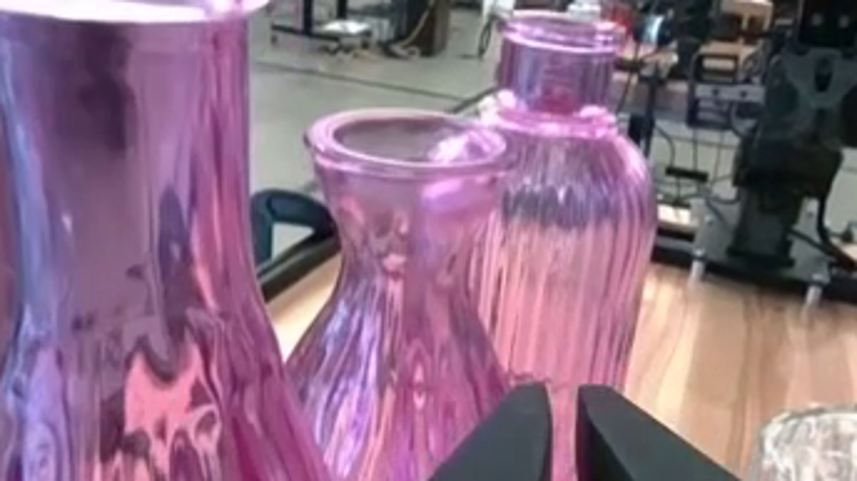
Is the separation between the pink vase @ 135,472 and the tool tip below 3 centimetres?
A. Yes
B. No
B
